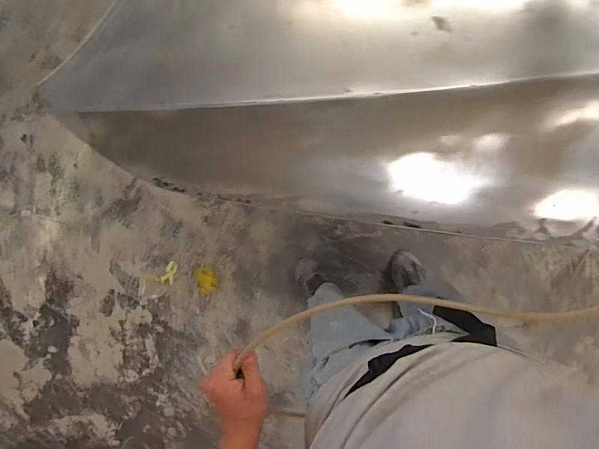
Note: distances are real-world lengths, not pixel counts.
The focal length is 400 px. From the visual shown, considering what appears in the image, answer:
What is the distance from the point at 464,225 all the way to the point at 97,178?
4.512 feet

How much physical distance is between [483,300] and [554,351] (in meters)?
0.330

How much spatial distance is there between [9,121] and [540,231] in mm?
1775

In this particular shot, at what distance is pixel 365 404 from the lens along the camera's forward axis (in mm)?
416

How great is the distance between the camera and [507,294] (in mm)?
1459

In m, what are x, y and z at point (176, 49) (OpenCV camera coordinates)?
(-0.147, -0.209, 0.480)

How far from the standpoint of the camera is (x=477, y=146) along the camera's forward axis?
0.483 meters

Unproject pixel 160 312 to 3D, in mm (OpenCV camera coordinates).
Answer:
(-511, 326, 1479)

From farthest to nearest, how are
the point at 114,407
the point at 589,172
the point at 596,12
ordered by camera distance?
the point at 114,407 > the point at 589,172 > the point at 596,12

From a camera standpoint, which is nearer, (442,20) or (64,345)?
(442,20)

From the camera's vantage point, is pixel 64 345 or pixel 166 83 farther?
pixel 64 345

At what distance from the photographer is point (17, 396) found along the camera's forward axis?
1469mm

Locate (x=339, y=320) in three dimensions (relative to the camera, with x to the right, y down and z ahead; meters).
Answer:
(0.072, 0.173, 0.724)

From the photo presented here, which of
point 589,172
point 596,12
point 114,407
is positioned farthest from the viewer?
point 114,407

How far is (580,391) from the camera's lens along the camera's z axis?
1.429 m

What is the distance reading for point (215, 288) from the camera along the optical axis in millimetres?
1488

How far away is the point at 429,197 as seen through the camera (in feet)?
1.658

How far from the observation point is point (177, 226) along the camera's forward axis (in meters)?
1.496

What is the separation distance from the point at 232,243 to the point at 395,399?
114.3cm

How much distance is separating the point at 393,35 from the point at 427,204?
206mm

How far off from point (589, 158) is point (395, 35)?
0.907ft

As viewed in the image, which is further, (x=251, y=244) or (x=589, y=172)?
(x=251, y=244)

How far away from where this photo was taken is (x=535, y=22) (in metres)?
0.447
